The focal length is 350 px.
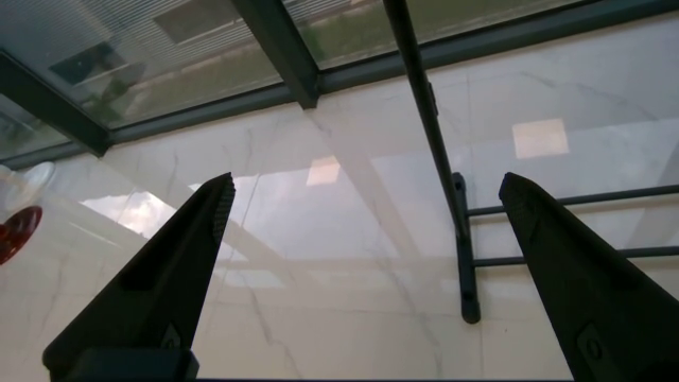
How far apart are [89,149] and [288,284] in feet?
5.162

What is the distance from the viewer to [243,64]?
149.7 centimetres

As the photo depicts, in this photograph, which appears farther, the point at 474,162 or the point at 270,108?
the point at 270,108

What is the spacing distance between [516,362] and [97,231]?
1749 millimetres

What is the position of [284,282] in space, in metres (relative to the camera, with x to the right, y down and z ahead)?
(-0.165, 0.287, 1.076)

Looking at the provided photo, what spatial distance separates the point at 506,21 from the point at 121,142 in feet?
6.477

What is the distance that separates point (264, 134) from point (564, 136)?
3.573 feet

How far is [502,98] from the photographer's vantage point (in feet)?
3.656

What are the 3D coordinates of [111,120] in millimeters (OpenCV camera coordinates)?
(-1250, -384, 1909)

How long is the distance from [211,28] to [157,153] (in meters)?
0.721

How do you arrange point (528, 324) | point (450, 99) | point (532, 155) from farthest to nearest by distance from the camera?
point (450, 99), point (532, 155), point (528, 324)

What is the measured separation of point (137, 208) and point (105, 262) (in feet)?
0.858

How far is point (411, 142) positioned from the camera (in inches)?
46.07

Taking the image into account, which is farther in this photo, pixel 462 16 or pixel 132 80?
pixel 132 80

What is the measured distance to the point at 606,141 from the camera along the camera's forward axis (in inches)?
36.00

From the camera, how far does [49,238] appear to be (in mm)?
1753

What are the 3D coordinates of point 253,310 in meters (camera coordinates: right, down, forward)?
(-0.261, 0.369, 1.063)

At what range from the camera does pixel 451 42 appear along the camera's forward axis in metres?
1.265

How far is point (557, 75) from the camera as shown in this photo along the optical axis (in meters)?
1.075

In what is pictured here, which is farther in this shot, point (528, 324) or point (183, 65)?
point (183, 65)

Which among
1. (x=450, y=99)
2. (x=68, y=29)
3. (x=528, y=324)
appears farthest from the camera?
(x=68, y=29)

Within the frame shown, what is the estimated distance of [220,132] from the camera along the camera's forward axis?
1629 millimetres

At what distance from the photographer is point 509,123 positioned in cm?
105.6
